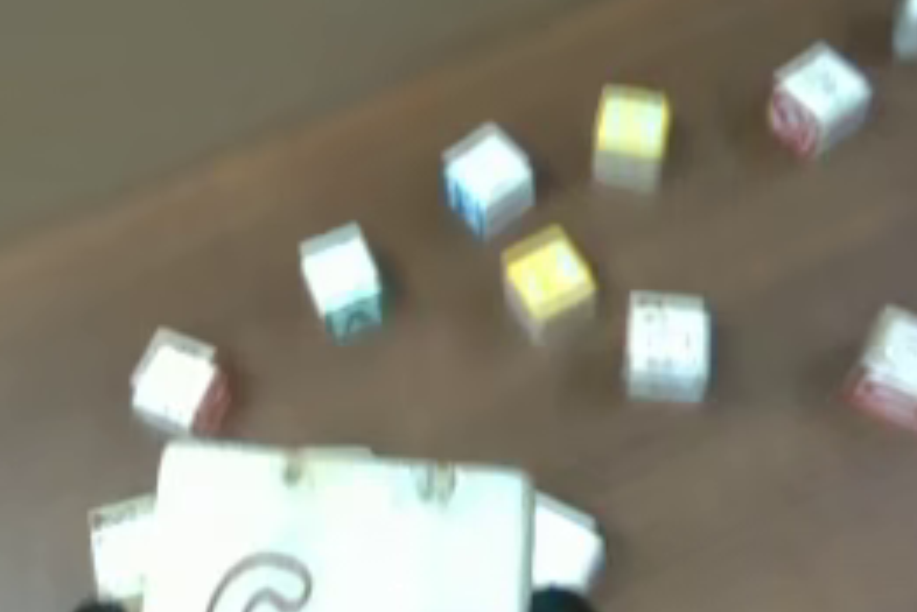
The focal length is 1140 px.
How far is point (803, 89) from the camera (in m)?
0.510
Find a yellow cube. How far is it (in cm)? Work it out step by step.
Pixel: (547, 271)
Endpoints: (526, 239), (566, 321)
Size in pixels = sqrt((566 - 526)**2 + (321 - 239)**2) = 91 px
Physical size ~ 3.9 cm
Distance = focal length * physical size / size in pixels = 1140 * 3.9 / 91 = 48.9 cm
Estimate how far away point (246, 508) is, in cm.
8.8
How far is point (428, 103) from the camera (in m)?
0.581
